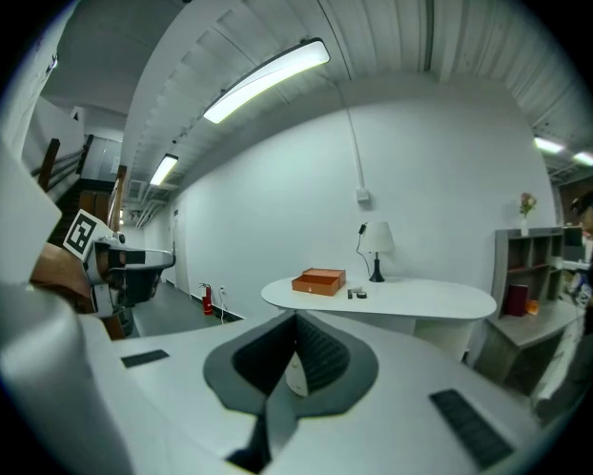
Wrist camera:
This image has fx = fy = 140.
In the actual world, the point at (406, 283) is how far from the point at (194, 201) (m)?
3.05 m.
depth of the point at (180, 224)
Give it in m.
2.56 m.
Guess how far the point at (272, 163) is from the lens. Give it in m.
1.38 m.
What's the camera depth reading for the point at (254, 251) (m)?
1.48 m.
closer one? the point at (289, 215) / the point at (194, 201)
The point at (289, 215).
